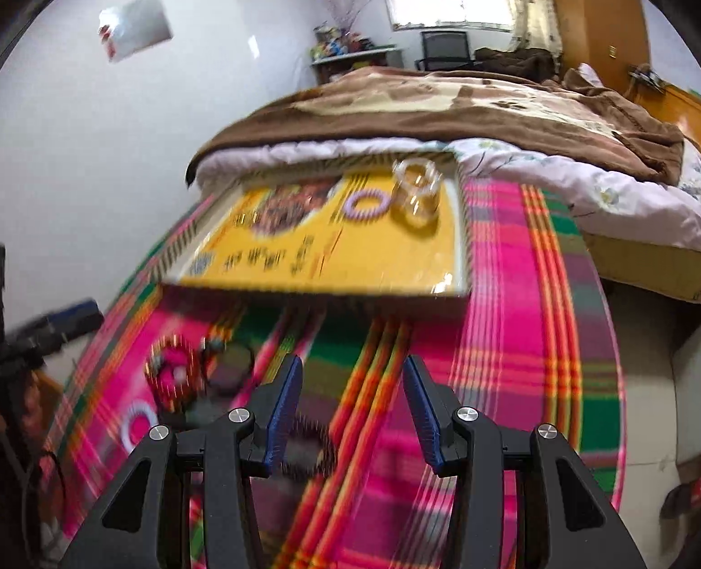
[request] How far off is the spot at (x=438, y=120) from whoever took this picture?
[reply] Approximately 62.1 cm.
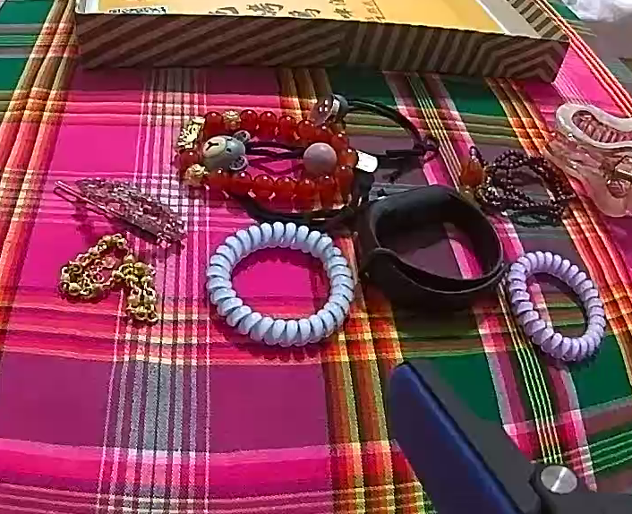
[request] How far off is the spot at (x=209, y=365) from whoever took this picture?
[reply] Approximately 18.1 cm.
